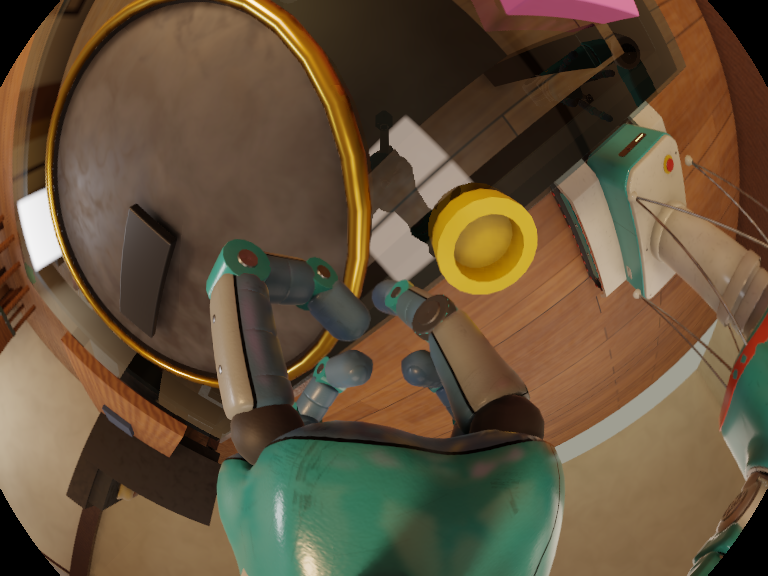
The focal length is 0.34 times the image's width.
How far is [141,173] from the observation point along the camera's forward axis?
14.1 centimetres

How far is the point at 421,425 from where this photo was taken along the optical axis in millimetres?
1312

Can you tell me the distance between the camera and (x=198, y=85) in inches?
4.38

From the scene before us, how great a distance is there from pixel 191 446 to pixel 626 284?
8.836 feet

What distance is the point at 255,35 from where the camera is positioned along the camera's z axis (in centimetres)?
9.7

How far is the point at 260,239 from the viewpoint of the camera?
0.186 meters

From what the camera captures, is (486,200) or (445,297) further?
(486,200)

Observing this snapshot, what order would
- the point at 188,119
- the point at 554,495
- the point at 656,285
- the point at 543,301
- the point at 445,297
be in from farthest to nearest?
the point at 543,301 → the point at 656,285 → the point at 188,119 → the point at 445,297 → the point at 554,495

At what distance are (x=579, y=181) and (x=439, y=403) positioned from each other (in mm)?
1095

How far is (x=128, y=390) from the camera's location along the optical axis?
21.40 inches

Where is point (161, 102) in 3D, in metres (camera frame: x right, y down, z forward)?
(-0.172, -0.144, 0.111)

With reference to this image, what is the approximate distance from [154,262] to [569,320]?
3.907 feet

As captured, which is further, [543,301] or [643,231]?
[543,301]

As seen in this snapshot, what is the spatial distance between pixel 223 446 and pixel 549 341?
271.7 centimetres

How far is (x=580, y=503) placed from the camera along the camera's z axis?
76.58 inches

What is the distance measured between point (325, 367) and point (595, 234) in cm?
72.7

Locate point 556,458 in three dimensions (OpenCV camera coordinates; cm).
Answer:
(3.2, 3.1, 3.3)

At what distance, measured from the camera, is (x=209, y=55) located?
0.099m

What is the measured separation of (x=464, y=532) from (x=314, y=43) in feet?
0.632

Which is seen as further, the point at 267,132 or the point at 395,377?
the point at 395,377

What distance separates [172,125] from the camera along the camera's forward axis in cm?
12.5

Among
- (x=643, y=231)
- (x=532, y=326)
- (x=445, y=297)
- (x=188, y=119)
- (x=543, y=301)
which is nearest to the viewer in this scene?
(x=445, y=297)

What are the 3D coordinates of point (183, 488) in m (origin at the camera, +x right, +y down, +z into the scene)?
(-1.259, 1.259, 0.937)
